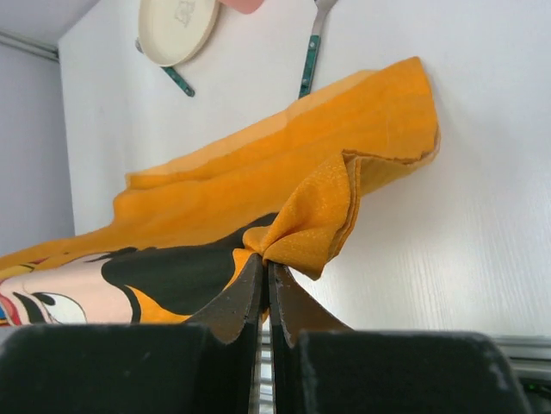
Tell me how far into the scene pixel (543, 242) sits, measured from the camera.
Roughly 30.4 centimetres from the viewpoint.

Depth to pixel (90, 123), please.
Approximately 75.3 centimetres.

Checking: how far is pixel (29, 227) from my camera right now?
Depth: 79.2 centimetres.

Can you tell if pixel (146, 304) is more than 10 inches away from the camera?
No

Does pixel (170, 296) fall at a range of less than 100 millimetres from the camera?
No

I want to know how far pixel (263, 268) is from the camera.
Close to 12.1 centimetres.

